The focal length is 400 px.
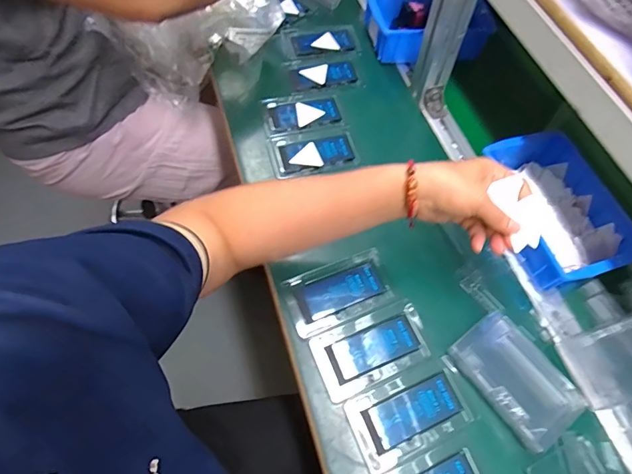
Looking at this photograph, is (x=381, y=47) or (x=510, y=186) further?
(x=381, y=47)

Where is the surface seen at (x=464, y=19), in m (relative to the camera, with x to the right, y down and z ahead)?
(0.199, -0.290, 0.518)

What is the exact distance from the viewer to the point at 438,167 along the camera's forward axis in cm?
36.4

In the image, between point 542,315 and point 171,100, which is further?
point 171,100

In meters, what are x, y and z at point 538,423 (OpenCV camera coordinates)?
(0.230, 0.193, 0.393)

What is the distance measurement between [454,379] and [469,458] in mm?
76

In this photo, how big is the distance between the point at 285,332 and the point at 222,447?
209 mm

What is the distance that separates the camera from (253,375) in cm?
134.8

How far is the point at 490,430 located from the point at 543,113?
0.71m

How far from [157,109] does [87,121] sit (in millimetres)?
110

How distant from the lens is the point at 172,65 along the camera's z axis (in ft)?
2.39

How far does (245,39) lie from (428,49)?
26.9 centimetres

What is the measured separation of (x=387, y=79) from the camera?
666 mm

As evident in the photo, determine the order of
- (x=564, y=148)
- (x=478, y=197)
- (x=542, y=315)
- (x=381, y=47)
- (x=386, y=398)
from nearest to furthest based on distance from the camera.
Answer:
(x=478, y=197)
(x=386, y=398)
(x=542, y=315)
(x=564, y=148)
(x=381, y=47)

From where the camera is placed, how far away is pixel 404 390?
1.387ft

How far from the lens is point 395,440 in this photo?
401 millimetres

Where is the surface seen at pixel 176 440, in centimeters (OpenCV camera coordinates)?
(-8.7, 12.9, 26.4)

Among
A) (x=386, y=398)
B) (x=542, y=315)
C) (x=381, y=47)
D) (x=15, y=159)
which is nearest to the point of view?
(x=386, y=398)

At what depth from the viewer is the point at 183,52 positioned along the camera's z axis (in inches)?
27.95

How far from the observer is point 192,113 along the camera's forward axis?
762 millimetres

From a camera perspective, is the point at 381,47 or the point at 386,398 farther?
the point at 381,47

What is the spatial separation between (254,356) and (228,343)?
0.312 feet

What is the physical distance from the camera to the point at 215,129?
79.2 centimetres
